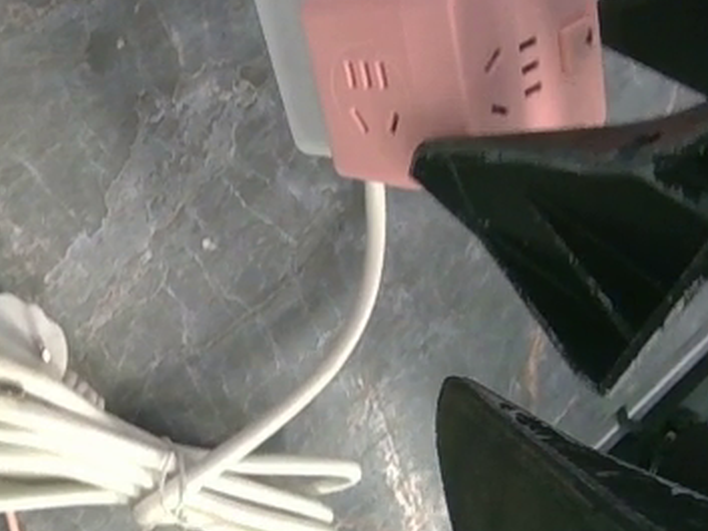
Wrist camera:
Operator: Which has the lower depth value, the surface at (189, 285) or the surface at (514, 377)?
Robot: the surface at (189, 285)
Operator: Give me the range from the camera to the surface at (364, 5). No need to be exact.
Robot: 24 cm
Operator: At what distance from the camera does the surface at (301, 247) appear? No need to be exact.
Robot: 33 cm
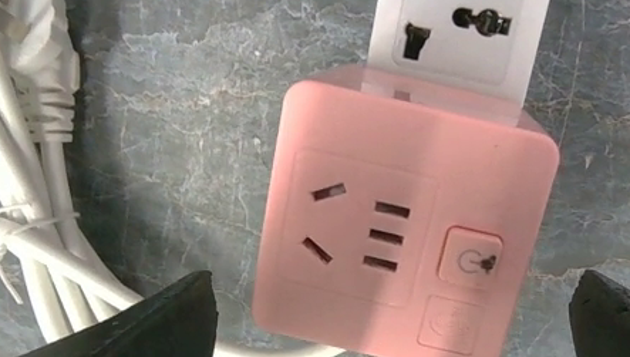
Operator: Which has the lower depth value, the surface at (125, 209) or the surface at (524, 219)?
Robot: the surface at (524, 219)
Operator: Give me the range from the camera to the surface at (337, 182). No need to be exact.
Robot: 13 cm
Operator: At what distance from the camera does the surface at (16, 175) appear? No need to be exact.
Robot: 21 cm
